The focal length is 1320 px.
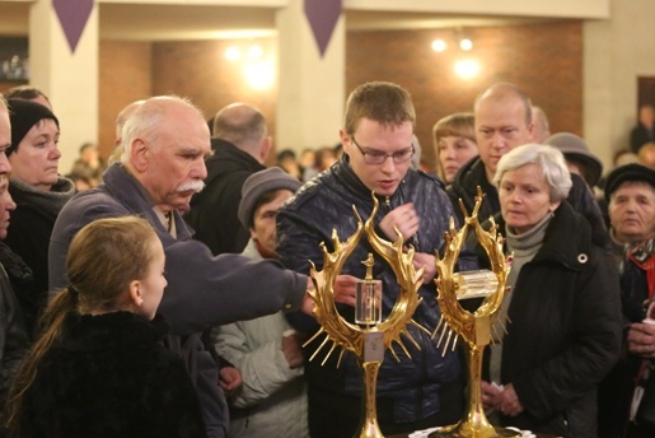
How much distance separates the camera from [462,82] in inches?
704

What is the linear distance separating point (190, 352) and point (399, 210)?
2.62ft

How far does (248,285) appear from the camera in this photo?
3.45 m

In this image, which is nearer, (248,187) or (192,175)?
(192,175)

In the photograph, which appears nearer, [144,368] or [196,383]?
[144,368]

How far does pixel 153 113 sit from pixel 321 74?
10950 mm

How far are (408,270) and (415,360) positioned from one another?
50cm

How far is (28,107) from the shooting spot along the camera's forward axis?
13.8ft

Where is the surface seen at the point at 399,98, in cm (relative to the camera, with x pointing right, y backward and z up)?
(22, -406, 37)

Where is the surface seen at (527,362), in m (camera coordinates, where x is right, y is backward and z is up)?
(0.70, -4.62, -0.50)

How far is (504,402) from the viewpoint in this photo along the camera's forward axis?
4.57 m

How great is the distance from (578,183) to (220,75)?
14439 millimetres

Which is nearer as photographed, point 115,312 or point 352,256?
point 115,312

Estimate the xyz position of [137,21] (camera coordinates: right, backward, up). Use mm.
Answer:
(-2331, -16252, 2433)

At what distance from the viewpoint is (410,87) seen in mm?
18272

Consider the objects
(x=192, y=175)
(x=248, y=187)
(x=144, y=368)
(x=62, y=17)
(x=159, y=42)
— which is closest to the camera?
(x=144, y=368)

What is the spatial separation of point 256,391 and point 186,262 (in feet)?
3.22

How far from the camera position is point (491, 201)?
5.32m

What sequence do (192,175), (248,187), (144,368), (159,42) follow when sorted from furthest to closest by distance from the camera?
(159,42)
(248,187)
(192,175)
(144,368)

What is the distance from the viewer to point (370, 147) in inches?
159

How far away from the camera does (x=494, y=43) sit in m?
17.5

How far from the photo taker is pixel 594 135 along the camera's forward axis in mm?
16104

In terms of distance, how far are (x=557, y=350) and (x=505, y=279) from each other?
2.74 feet
